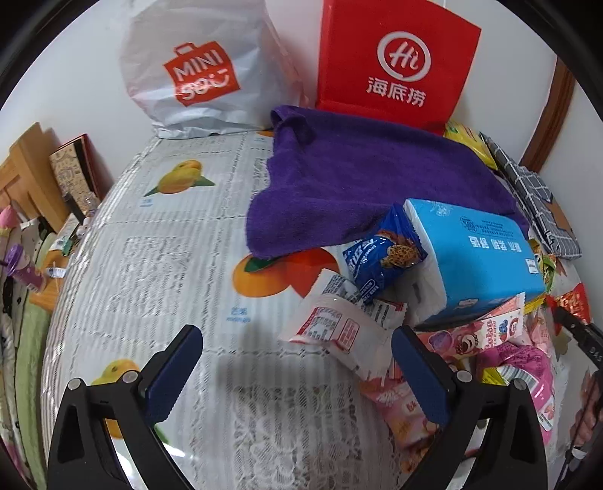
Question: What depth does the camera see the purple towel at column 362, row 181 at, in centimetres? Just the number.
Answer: 24.1

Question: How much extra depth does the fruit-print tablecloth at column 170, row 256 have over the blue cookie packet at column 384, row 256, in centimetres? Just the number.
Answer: 2.6

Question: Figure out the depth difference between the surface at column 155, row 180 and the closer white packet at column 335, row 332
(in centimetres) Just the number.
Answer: 10.3

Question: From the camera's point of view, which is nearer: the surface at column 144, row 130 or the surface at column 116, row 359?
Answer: surface at column 116, row 359

